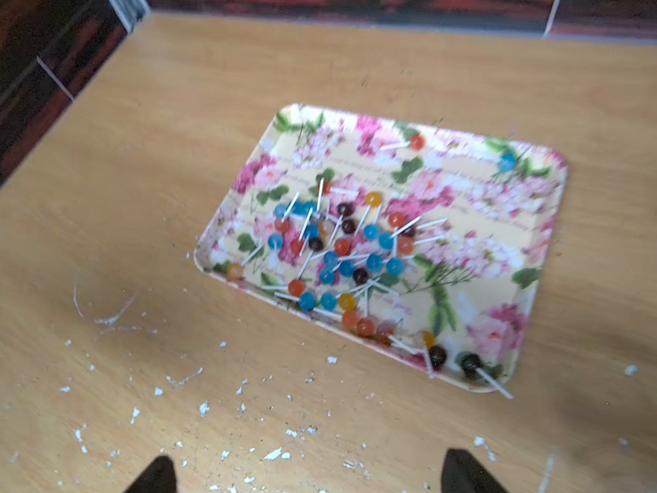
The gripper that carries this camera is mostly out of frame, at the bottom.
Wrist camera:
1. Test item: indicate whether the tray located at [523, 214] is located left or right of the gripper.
Right!
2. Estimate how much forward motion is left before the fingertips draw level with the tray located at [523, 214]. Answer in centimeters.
Close to 23.2 centimeters.
